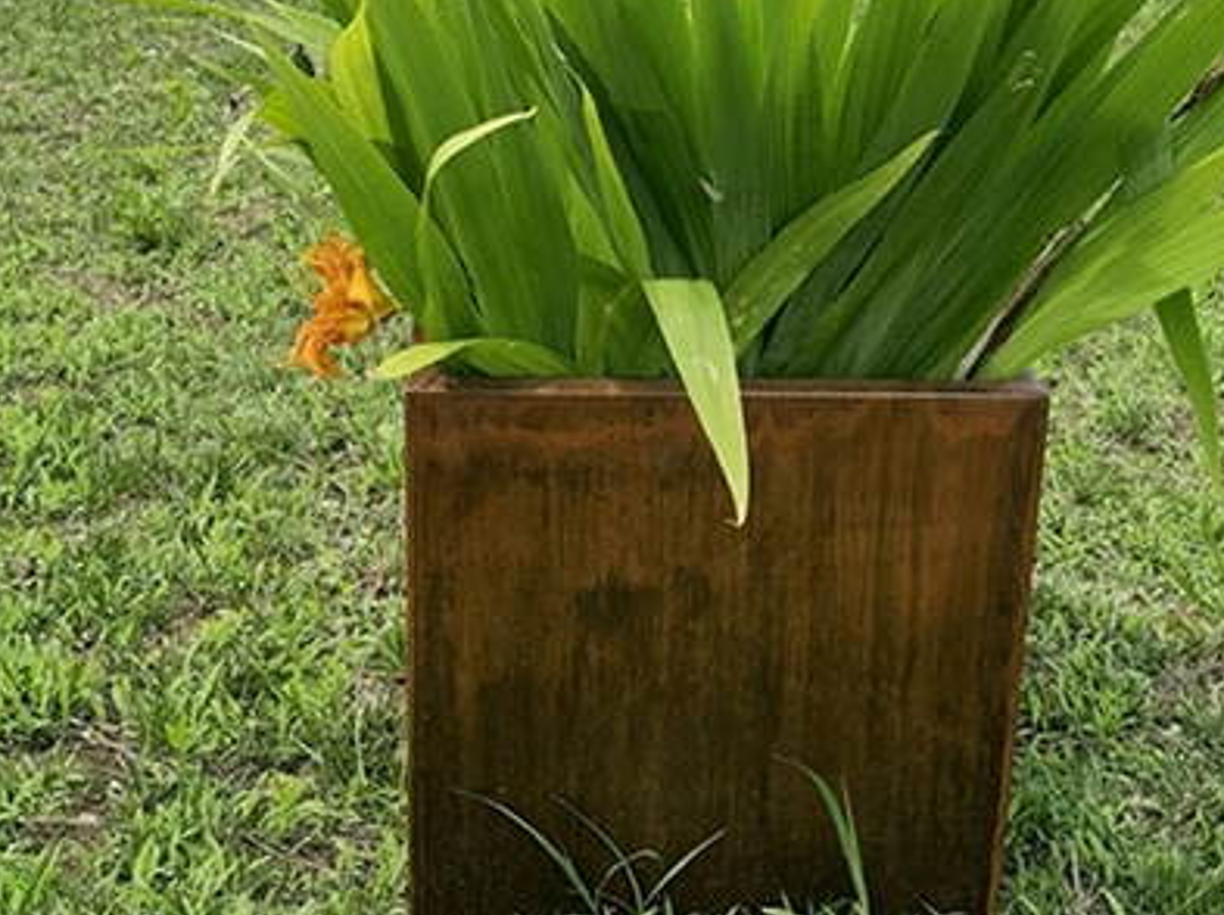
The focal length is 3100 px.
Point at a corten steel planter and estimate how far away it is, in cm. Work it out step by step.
Location: (714, 645)
Edges: (409, 689), (1026, 602)
Size in pixels = sqrt((1026 - 409)**2 + (689 - 602)**2) = 623 px
Actual size ~ 44.7 cm
Depth = focal length * actual size / size in pixels = 3100 * 44.7 / 623 = 222.4 cm
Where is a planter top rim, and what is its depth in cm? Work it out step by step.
Location: (671, 387)
Edges: (409, 387), (1044, 387)
Size in pixels = 1044 - 409 = 635 px
Actual size ~ 44.2 cm
Depth = focal length * actual size / size in pixels = 3100 * 44.2 / 635 = 215.8 cm
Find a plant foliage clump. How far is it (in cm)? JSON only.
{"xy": [801, 66], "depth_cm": 219.1}
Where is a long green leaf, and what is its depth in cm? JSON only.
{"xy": [1216, 250], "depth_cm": 215.2}
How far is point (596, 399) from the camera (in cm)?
214.2
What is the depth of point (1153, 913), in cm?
236.7
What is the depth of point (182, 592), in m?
2.844
